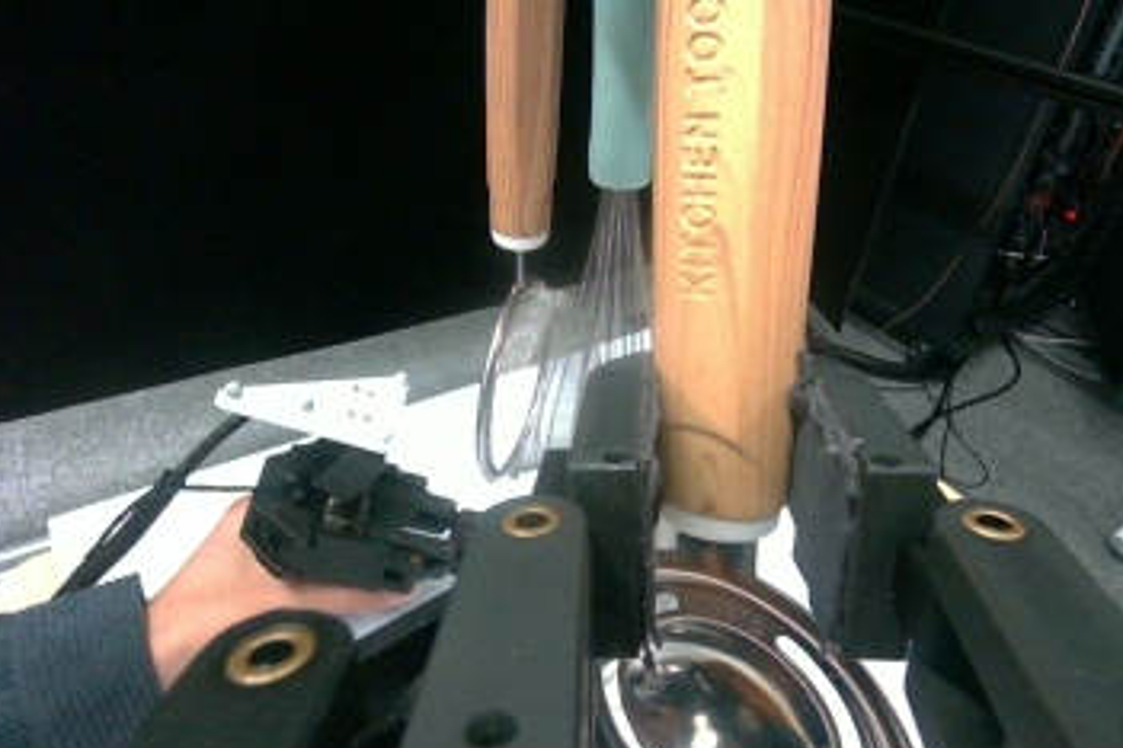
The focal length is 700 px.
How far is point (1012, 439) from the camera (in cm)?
157.5
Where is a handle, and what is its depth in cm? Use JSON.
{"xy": [740, 49], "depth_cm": 8.5}
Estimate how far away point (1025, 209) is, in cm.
162.6
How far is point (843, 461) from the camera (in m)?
0.079
